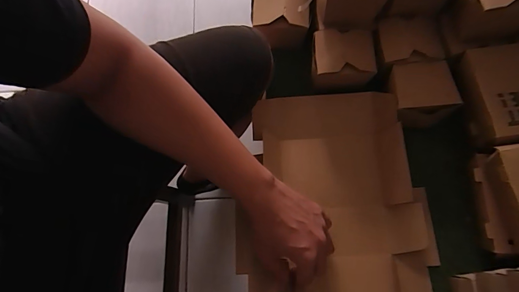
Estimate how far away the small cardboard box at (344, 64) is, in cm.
56.7
